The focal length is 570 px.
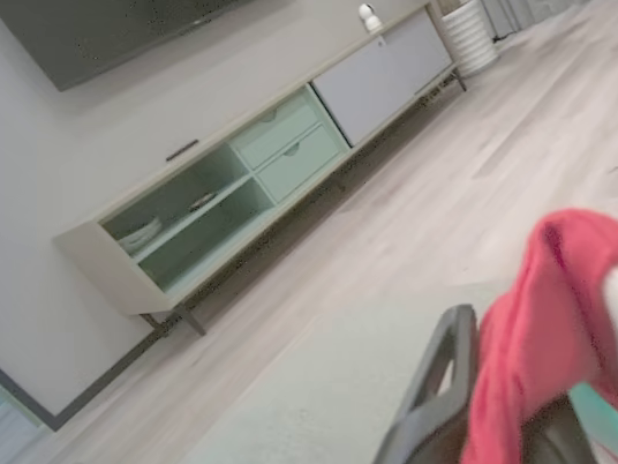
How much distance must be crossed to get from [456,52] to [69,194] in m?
1.96

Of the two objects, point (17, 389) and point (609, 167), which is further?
point (17, 389)

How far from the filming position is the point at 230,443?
1.661 feet

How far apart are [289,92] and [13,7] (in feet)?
2.93

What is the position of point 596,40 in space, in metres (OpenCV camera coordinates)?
(1.291, -0.897, 2.434)

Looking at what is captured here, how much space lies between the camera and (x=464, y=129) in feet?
7.97

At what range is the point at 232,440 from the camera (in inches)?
20.14

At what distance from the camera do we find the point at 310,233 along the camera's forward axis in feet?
7.97

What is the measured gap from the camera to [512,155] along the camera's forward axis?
5.908ft

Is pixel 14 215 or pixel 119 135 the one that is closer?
pixel 14 215

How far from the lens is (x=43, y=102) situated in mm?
2284

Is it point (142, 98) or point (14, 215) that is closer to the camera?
point (14, 215)

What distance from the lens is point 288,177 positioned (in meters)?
2.37

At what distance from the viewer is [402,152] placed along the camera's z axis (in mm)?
2672

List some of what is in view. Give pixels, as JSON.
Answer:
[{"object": "cloth", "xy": [549, 323]}]

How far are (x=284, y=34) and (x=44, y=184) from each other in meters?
1.28

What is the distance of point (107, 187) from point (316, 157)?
0.76 metres

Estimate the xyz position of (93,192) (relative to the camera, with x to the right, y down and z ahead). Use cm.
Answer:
(-73.2, -13.3, 233.2)
